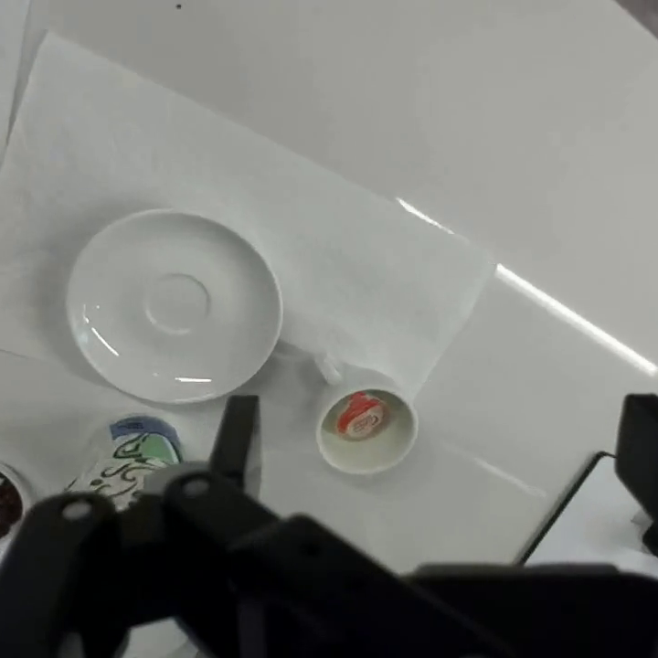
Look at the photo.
Before the grasp: does the plate at pixel (172, 302) fit within a 20 centimeters grip aperture? (yes/no)
Yes.
What's the depth of the white cup in this frame?
41.4 centimeters.
If I'm looking through this camera, how far away is the plate at pixel (172, 302)?
39.5 centimeters.
